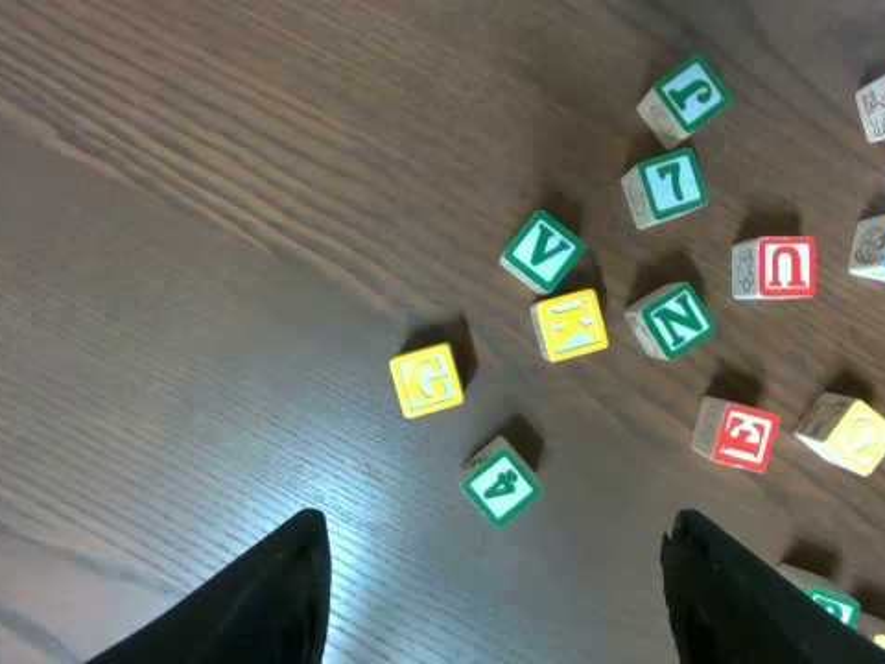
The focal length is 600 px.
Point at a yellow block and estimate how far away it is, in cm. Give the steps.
Location: (424, 375)
Edges: (397, 389), (456, 372)
Apparent span = √((456 − 397)² + (389 − 372)²) = 61 px
Physical span ≈ 2.9 cm
Distance = focal length × physical span ÷ apparent span = 600 × 2.9 ÷ 61 = 28.5 cm
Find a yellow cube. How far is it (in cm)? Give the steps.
Location: (568, 320)
Edges: (538, 334), (602, 317)
Apparent span = √((602 − 538)² + (334 − 317)²) = 66 px
Physical span ≈ 3.3 cm
Distance = focal length × physical span ÷ apparent span = 600 × 3.3 ÷ 66 = 30.0 cm
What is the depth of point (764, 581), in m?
0.069
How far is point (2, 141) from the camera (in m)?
0.307
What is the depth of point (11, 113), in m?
0.307
